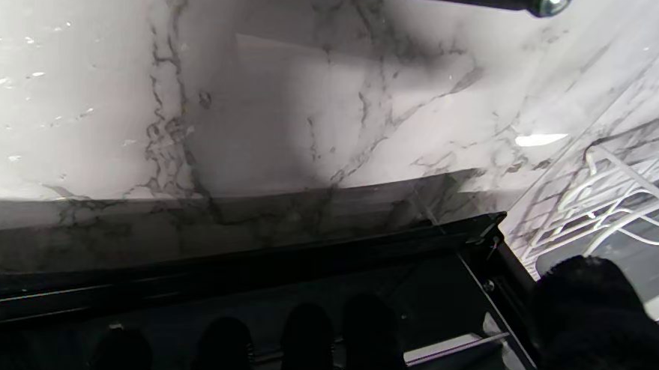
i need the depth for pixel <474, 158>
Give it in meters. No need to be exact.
0.24
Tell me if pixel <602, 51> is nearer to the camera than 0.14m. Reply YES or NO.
NO
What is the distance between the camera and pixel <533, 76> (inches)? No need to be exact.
8
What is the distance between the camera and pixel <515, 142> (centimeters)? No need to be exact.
24
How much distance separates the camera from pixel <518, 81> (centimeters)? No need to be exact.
20
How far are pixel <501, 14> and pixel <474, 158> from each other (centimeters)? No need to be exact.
9
